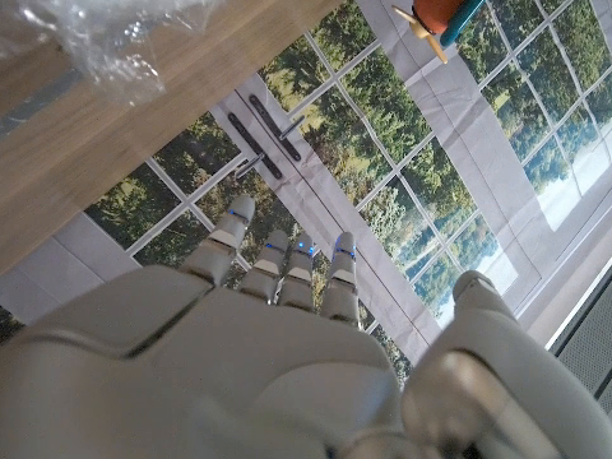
[request] Which one is less deep in the scene, the wrap at x=106, y=31 or the surface at x=408, y=195?
[reply] wrap at x=106, y=31
[request] Which one is less deep in the scene, the surface at x=15, y=286 or the surface at x=560, y=194?
[reply] surface at x=15, y=286
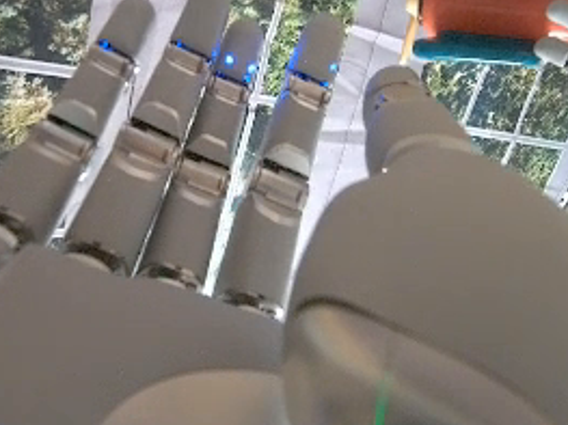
[request] Which one is less deep in the scene, the surface at x=266, y=61 or the surface at x=499, y=24?
[reply] surface at x=499, y=24
[request] Which one is less deep in the scene, the surface at x=11, y=141 or the surface at x=266, y=67?
[reply] surface at x=11, y=141
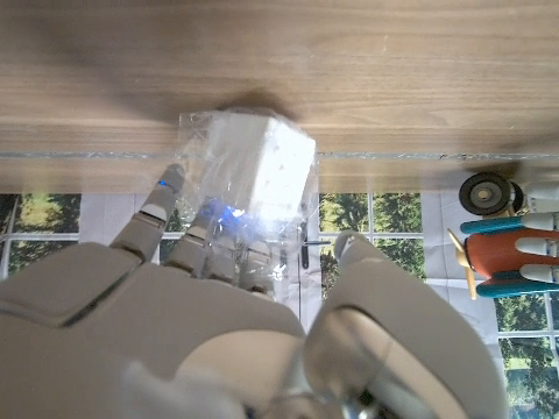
[request] Which one is less deep in the scene, the surface at x=387, y=249 or the surface at x=508, y=73?
[reply] surface at x=508, y=73
[request] Which one is less deep in the scene, the surface at x=5, y=229 or the surface at x=511, y=335?
[reply] surface at x=5, y=229
